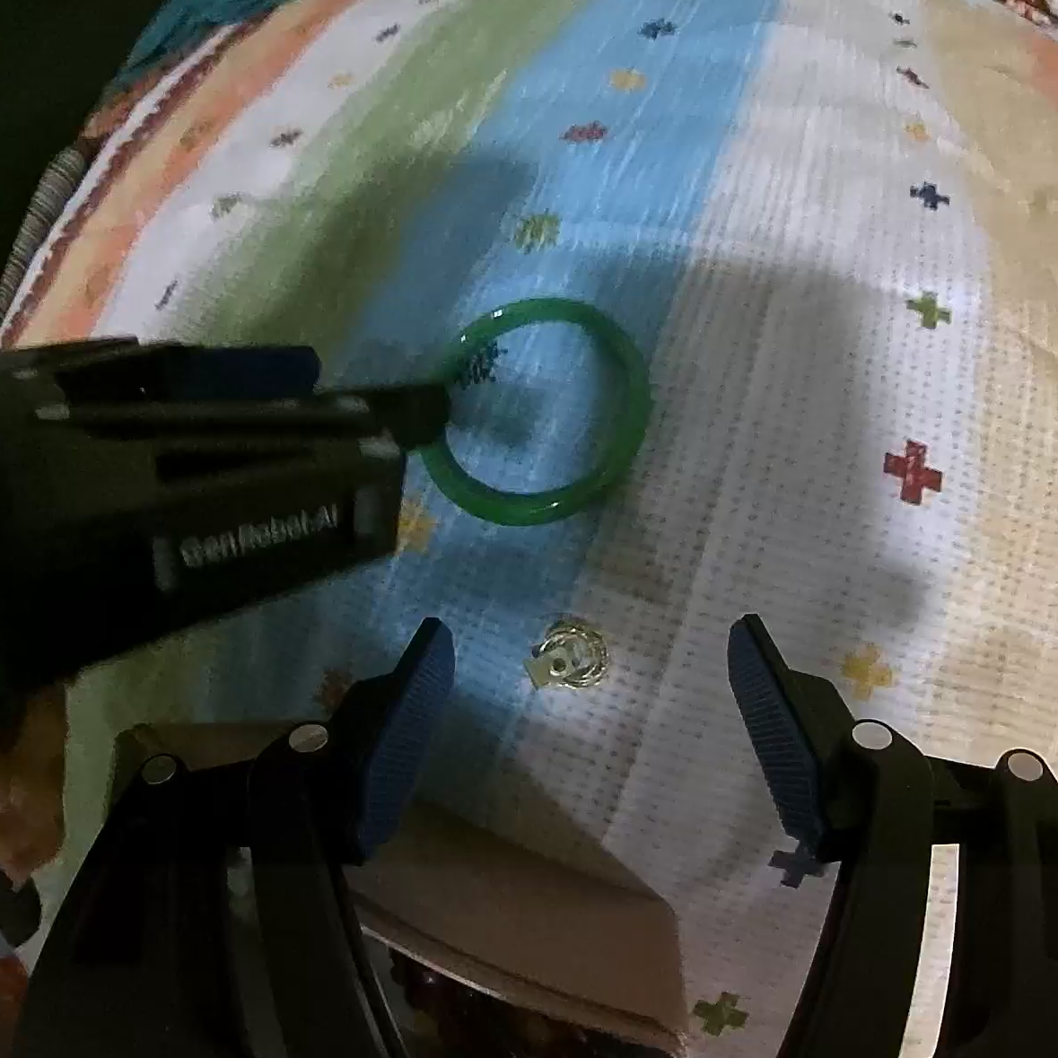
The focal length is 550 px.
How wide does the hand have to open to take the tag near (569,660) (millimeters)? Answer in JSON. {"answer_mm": 21}
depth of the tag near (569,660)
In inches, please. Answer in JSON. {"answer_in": 5.6}
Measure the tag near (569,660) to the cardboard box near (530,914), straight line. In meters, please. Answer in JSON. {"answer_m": 0.068}
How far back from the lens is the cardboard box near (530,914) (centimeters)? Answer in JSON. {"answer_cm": 9.4}
